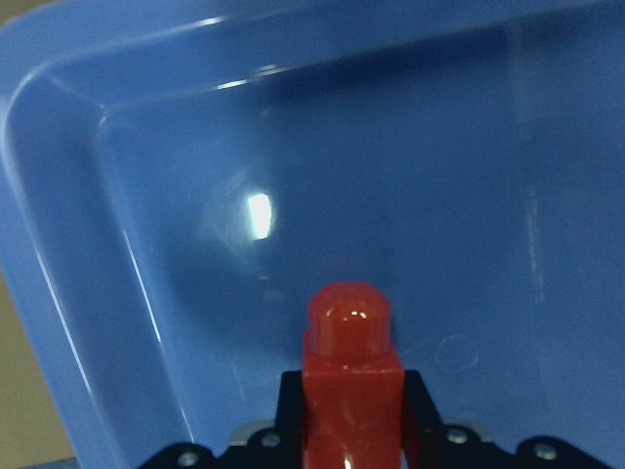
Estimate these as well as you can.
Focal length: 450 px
Distance of the spot at (364, 127) relative to the spot at (327, 176)? Measure in inches. Digits only.
0.9
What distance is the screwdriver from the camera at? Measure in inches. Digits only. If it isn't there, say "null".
null
Point to a red block, then give the depth in inches. If it isn't there, say "null".
(352, 375), 5.2 inches
